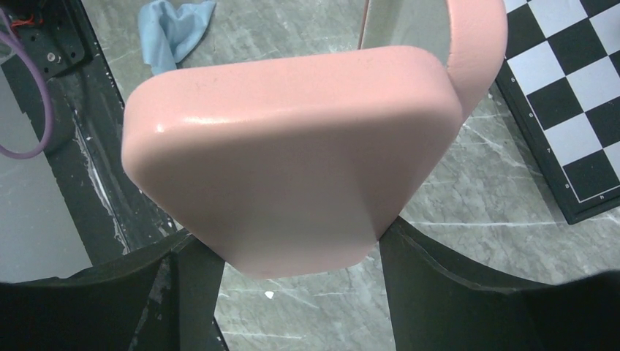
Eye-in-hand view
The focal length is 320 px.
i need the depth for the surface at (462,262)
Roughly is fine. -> 83 millimeters
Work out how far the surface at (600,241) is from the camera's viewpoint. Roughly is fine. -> 296 millimeters
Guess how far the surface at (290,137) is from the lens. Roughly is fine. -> 55 millimeters
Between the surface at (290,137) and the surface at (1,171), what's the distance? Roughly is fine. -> 512 millimeters
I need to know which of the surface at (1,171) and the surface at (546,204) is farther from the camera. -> The surface at (1,171)
